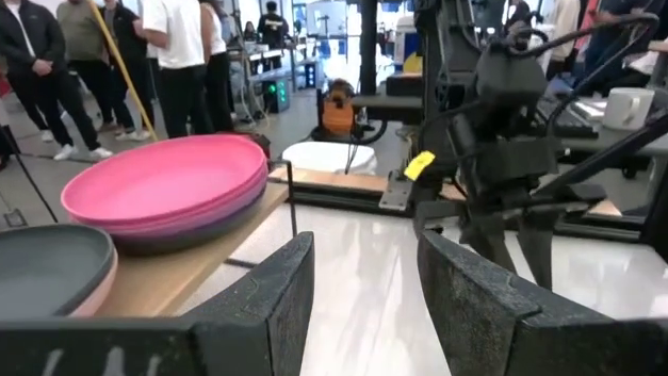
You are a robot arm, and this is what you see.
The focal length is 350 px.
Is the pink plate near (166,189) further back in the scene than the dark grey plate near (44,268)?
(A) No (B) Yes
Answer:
(B) Yes
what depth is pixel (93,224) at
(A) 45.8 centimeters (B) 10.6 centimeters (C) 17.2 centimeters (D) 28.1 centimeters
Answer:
(D) 28.1 centimeters
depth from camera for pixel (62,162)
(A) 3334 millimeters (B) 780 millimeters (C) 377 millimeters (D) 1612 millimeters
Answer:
(A) 3334 millimeters
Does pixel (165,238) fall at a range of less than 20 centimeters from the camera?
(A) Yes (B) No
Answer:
(B) No
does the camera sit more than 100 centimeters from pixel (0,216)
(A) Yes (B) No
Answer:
(A) Yes
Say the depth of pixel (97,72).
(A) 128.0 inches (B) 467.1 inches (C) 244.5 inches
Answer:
(A) 128.0 inches
